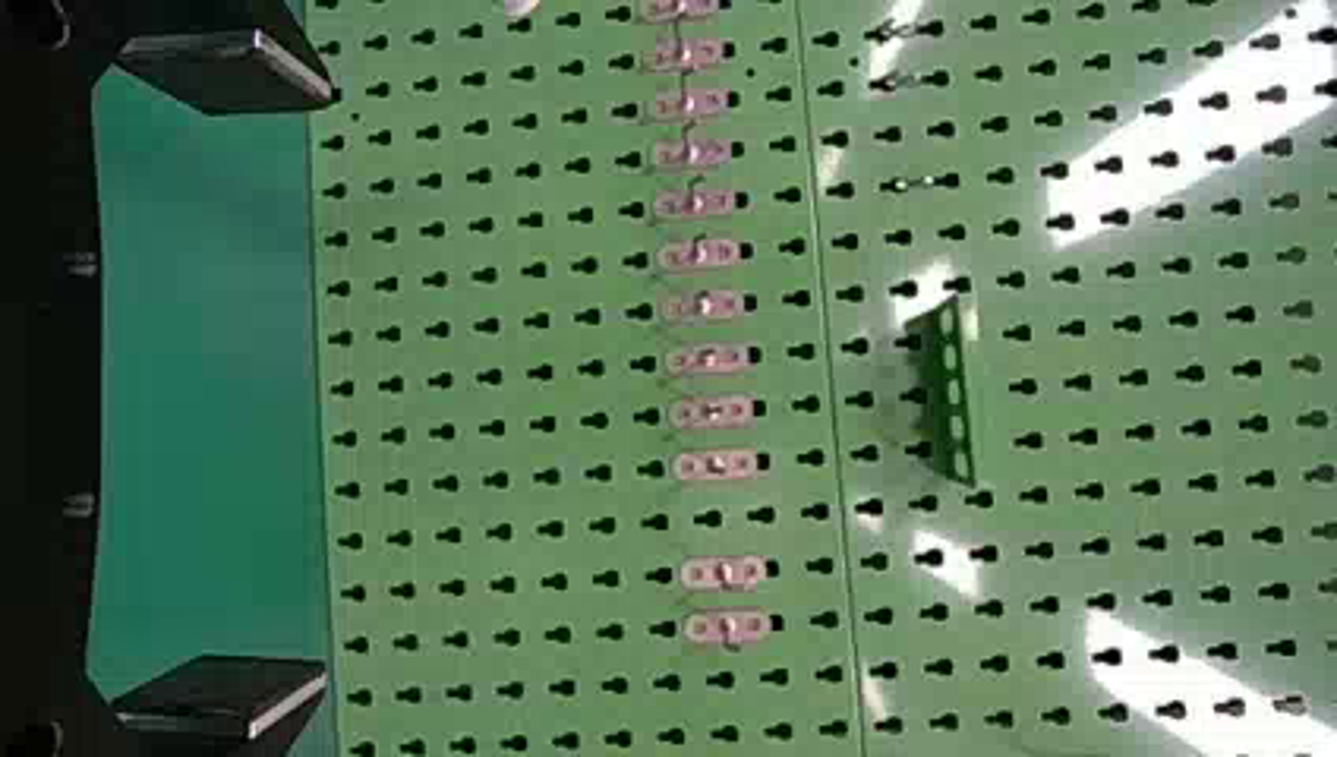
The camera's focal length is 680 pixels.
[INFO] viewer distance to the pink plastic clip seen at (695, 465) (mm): 643
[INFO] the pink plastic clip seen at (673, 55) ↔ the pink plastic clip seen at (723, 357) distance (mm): 302
